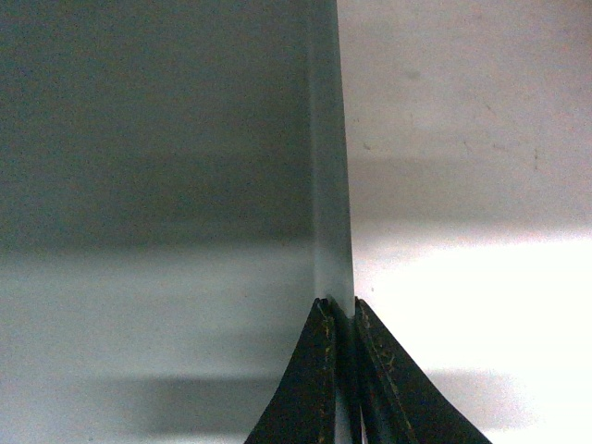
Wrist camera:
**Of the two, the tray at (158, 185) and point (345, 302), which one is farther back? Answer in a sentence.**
The tray at (158, 185) is further.

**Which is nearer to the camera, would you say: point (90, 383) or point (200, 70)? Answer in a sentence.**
Point (90, 383) is nearer the lens.

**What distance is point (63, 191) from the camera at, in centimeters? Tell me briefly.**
Approximately 11.6 cm.

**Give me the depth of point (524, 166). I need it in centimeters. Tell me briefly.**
Roughly 12.4 cm.

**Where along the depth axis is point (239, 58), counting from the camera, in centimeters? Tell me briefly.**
Depth: 12.5 cm.

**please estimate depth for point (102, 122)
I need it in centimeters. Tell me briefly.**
Looks like 12.3 cm.

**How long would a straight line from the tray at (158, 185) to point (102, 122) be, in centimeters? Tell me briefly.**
approx 3.2 cm

